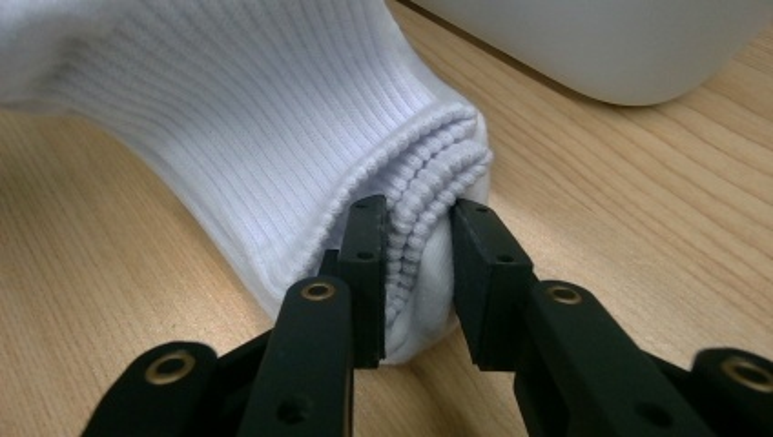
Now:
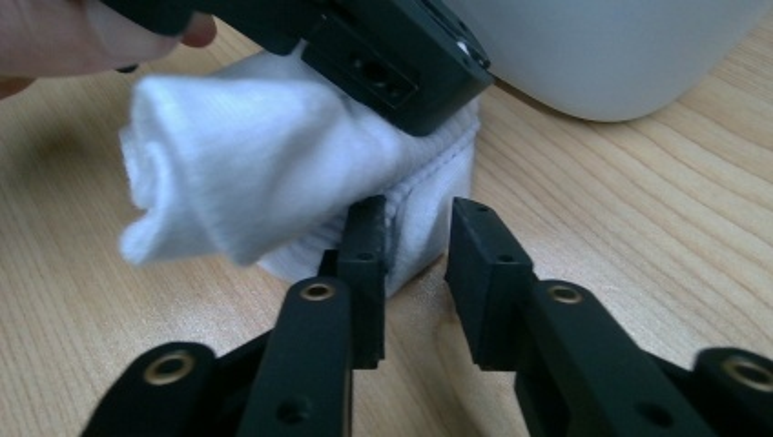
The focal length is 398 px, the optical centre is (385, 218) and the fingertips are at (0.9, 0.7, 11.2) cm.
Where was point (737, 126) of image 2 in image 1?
[761, 108]
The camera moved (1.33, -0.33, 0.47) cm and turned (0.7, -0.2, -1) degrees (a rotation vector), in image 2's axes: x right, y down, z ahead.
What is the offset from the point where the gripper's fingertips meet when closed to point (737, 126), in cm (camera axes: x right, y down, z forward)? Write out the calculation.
Same point in image 1: (761, 108)
Lens distortion: small
With the camera's turn undone = (761, 108) rotated by (-0.7, 0.2, 1) degrees = (764, 119)
Disparity in x = 764 - 737 = 27 px
Pixels from centre = 764 - 385 = 379 px
Depth = (focal length · move right - pixels from centre · move ahead) / disparity = (398 · 1.33 - 379 · 0.47) / 27 = (529.34 - 178.13) / 27 = 351.21 / 27 = 13.0 cm
Right of the camera = (x - centre x) · depth / focal length = (737 - 385) · 13.0 / 398 = 11.5 cm
Down from the camera = (y - centre y) · depth / focal length = (126 - 218) · 13.0 / 398 = -3.0 cm
From the fingertips = (right, down, depth) - fingertips = (11.5, -3.0, 13.0) - (0.9, 0.7, 11.2) = (10.6, -3.7, 1.8) cm
Between the fingers? no
